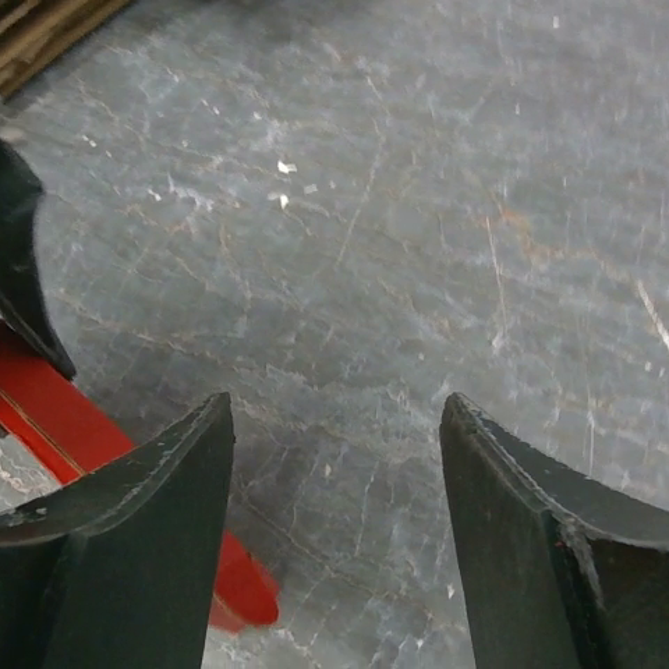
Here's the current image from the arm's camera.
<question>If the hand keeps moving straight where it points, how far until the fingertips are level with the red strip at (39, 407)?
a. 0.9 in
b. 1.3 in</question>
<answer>a. 0.9 in</answer>
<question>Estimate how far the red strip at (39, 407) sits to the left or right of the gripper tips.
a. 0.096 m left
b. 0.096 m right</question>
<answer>a. 0.096 m left</answer>
